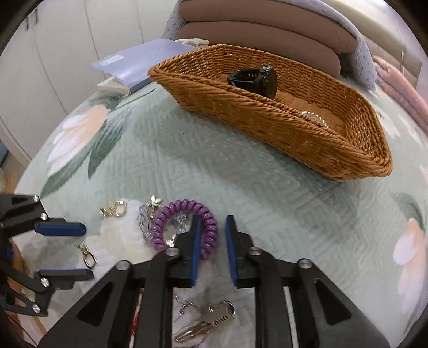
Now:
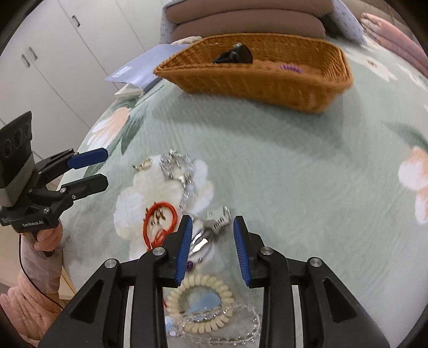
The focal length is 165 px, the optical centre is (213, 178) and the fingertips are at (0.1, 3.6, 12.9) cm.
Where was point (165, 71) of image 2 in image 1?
[166, 77]
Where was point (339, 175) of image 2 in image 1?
[349, 260]
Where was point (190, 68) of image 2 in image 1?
[200, 82]
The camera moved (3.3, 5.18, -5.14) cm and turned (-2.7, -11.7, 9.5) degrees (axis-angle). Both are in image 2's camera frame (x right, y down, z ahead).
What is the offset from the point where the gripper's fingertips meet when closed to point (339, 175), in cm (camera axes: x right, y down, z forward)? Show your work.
In image 1: (349, 260)
Lens distortion: too large to triangulate
Depth by eye: about 12.3 cm
Right of the camera: about 12.1 cm
Down from the camera: about -0.3 cm
Offset = (right, down, depth) - fingertips = (12.1, -0.3, 12.3) - (0.1, 3.6, 12.9) = (12.0, -3.9, -0.6) cm
Is that point where the fingertips would close? no
